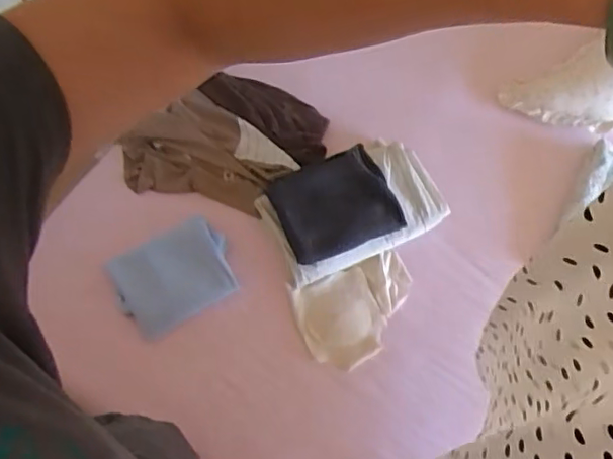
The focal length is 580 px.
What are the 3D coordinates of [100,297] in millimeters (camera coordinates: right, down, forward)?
(-363, 120, 1015)

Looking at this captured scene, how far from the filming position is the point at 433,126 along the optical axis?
1243 mm

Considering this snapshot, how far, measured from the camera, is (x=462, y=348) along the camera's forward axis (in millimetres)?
1029

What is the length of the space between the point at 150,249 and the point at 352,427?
47.6cm

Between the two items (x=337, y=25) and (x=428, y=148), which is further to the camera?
(x=428, y=148)

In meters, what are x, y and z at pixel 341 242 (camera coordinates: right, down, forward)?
(0.064, 0.023, 1.048)

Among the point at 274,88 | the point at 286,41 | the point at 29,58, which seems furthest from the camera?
the point at 274,88

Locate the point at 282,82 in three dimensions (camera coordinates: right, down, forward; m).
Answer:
(-0.051, -0.314, 1.231)

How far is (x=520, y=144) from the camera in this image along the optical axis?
122.3 cm

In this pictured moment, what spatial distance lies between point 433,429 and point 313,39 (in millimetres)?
829

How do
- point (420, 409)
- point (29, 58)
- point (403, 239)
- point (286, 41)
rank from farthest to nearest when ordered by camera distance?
point (403, 239) → point (420, 409) → point (286, 41) → point (29, 58)

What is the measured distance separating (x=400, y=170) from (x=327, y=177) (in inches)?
6.04

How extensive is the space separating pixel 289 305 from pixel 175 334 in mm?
206

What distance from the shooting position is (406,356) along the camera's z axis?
102.6 centimetres

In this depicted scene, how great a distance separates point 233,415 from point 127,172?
0.518 meters

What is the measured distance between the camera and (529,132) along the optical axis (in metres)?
1.227

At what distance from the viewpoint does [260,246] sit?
1073 mm

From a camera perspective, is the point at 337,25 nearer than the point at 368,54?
Yes

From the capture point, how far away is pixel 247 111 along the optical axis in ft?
3.886

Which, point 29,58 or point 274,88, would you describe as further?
point 274,88

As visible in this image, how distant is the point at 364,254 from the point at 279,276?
0.164 meters

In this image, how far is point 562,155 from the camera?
120.0cm

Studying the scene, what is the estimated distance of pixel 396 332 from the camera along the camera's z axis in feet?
3.430
